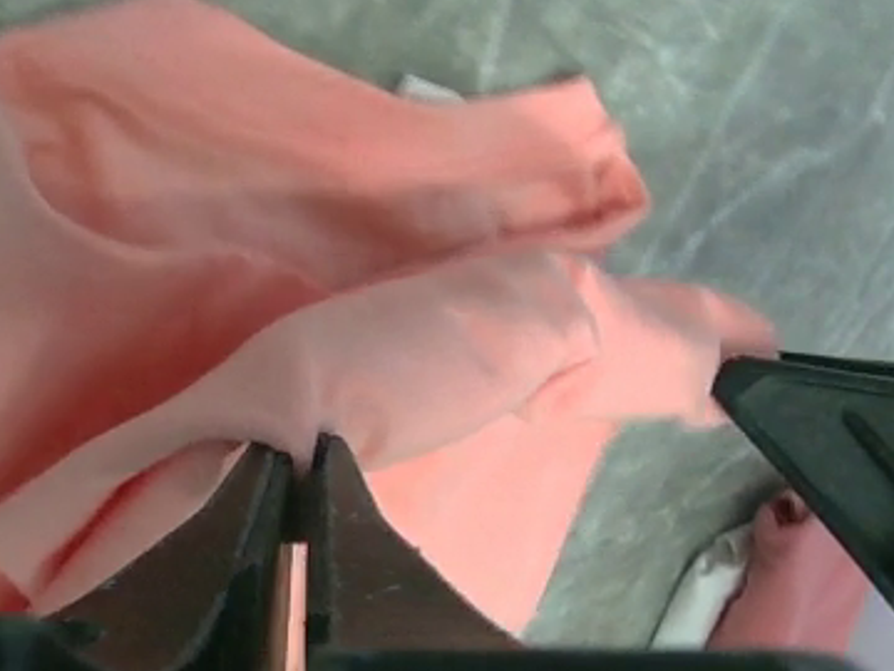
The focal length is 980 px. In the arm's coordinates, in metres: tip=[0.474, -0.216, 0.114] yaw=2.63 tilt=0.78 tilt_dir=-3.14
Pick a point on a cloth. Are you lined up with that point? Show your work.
Cloth: at (212, 244)
Where the gripper would land if lowered straight down: (248, 411)
Gap right in the image ~ 0.037 m (measured in the arm's xy plane; from this camera angle, the point appears left of the landing spot)
Gap up in the image ~ -0.004 m
Image right, in the arm's axes = (cos(yaw), sin(yaw)) = (cos(2.63), sin(2.63)) = (-0.872, 0.490)
Image up, in the arm's axes = (-sin(yaw), cos(yaw)) = (-0.490, -0.872)
Move = gap right * image right + gap up * image up = 0.037 * (-0.872, 0.490) + (-0.004) * (-0.490, -0.872) = (-0.030, 0.022) m
Target = tip + move = (0.474, -0.216) + (-0.030, 0.022) = (0.444, -0.194) m
Length of the move = sqrt((-0.030)**2 + 0.022**2) = 0.037 m
Lined up (within 0.02 m)? 0.037 >= 0.02, so no
